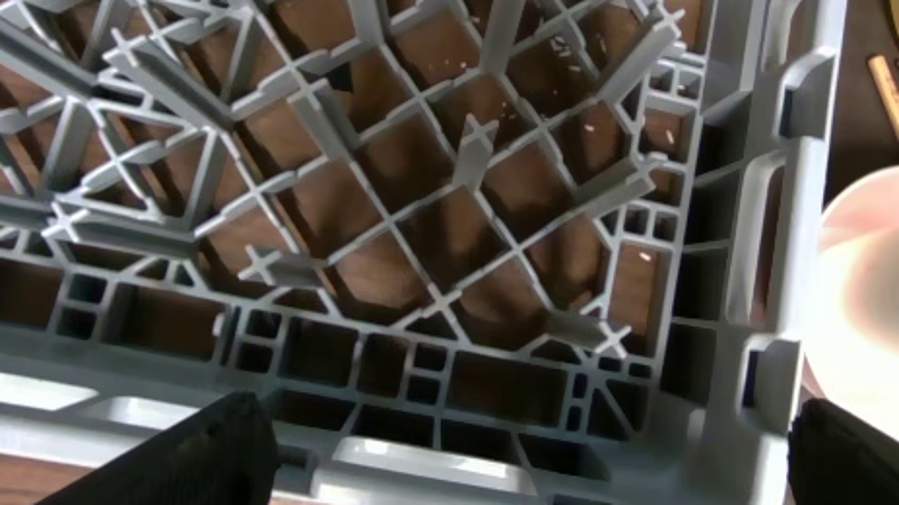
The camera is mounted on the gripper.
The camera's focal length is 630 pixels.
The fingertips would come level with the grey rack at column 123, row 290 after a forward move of 136mm.
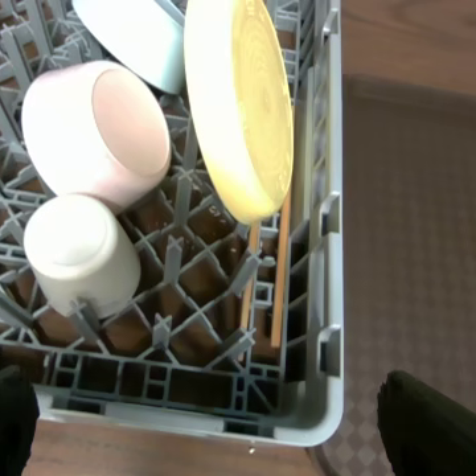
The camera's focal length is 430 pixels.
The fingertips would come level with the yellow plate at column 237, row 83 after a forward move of 205mm.
